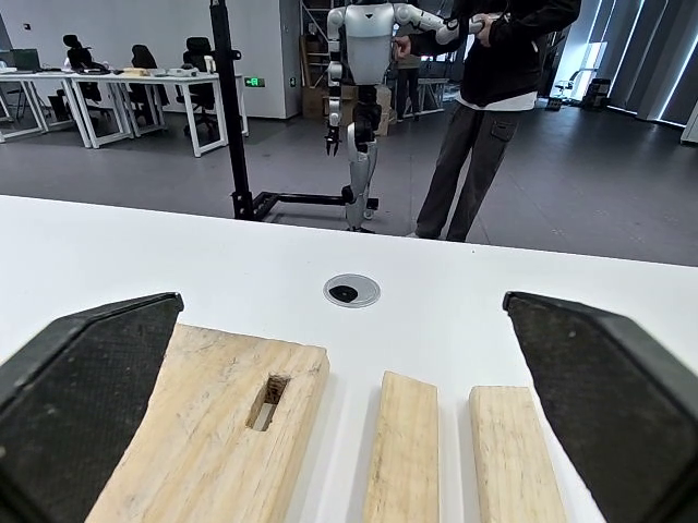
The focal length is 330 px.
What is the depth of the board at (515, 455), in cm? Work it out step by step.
Actual size ≈ 3.8 cm
Opposite edges: (476, 459), (546, 452)
Size in the image = √((546 − 476)² + (459 − 452)²) = 70 px
Depth = focal length × actual size ÷ size in the image = 330 × 3.8 ÷ 70 = 17.9 cm
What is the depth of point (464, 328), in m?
0.295
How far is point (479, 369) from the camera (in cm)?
25.6
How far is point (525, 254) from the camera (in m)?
0.405
